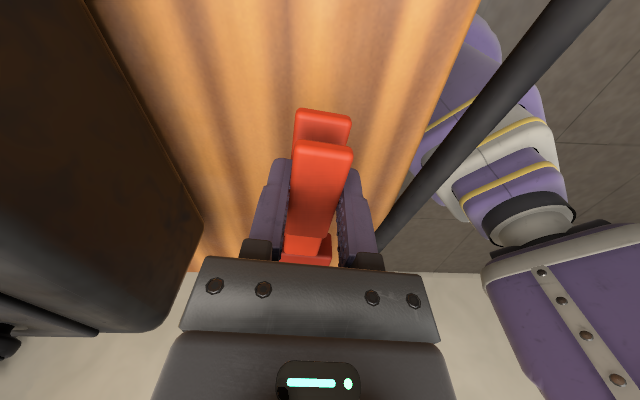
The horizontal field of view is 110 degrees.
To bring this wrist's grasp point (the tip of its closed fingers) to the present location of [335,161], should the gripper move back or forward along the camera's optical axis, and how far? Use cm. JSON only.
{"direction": "back", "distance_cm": 3.3}

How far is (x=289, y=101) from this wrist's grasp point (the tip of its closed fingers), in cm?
8.2

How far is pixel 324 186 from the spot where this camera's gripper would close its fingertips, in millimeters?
25

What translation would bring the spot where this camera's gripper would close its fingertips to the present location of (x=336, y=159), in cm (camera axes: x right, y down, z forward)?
(1.0, -0.2, -3.4)

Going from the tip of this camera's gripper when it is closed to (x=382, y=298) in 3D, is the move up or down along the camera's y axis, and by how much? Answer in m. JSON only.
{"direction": "down", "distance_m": 0.044}

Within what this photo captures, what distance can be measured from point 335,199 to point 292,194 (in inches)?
0.85

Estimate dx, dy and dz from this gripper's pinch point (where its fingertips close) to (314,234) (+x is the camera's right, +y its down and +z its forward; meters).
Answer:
(-0.001, 0.036, 0.007)

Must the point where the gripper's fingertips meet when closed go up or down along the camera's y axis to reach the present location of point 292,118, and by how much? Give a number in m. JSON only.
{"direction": "up", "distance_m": 0.053}

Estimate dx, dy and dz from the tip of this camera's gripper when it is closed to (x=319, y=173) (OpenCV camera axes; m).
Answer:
(0.003, 0.003, -0.028)

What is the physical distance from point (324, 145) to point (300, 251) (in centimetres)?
9.5

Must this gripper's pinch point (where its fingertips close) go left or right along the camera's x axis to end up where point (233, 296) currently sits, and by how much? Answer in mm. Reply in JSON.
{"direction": "left", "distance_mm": 20}

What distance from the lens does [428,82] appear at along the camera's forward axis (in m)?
0.167

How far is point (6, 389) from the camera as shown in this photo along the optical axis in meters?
1.418

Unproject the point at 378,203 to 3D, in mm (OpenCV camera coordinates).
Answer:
(68, 4, 265)

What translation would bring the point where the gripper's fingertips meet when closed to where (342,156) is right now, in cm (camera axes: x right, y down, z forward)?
(1.2, -0.3, -3.5)

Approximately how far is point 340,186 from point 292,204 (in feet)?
0.089

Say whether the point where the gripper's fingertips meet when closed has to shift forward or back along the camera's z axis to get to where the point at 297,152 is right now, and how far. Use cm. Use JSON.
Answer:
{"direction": "back", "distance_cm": 3.6}

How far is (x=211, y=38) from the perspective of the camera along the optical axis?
0.485 ft

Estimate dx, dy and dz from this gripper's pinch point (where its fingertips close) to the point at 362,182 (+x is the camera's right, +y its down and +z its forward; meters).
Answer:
(0.048, -0.004, 0.111)

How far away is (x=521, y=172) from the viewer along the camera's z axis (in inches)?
14.51
